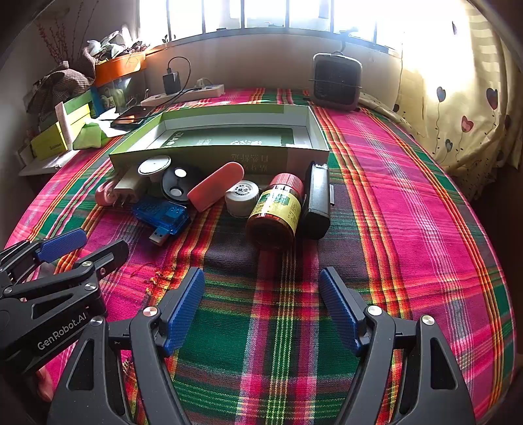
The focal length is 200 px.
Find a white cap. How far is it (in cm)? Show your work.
Pixel: (242, 196)
Edges: (232, 215), (249, 181)
Size in pixels = sqrt((249 - 232)^2 + (215 - 181)^2) = 38 px
True size ≈ 3.1 cm
Distance from the camera = focal length * true size / size in pixels = 200 * 3.1 / 38 = 16.3 cm
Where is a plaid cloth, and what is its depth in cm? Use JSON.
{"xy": [262, 354], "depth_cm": 9.0}
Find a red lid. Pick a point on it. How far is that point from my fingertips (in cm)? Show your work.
Where the fingertips would meet: pixel (261, 274), depth ≈ 12.9 cm
Red lid: pixel (287, 179), depth ≈ 14.7 cm
Ahead = object depth - fingertip depth = 14.7 - 12.9 = 1.8 cm
Right of the fingertips ≈ 1.9 cm
Down from the fingertips ≈ -6.6 cm
Distance = sqrt(ahead^2 + right^2 + down^2) = sqrt(1.8^2 + 1.9^2 + (-6.6)^2) = 7.1 cm
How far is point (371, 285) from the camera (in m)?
0.116
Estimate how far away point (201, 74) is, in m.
0.538
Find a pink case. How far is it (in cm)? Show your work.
Pixel: (213, 188)
Edges: (193, 204), (241, 165)
Size in pixels = sqrt((241 - 193)^2 + (204 - 165)^2) = 62 px
True size ≈ 4.8 cm
Distance from the camera = focal length * true size / size in pixels = 200 * 4.8 / 62 = 15.5 cm
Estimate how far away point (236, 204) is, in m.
0.148
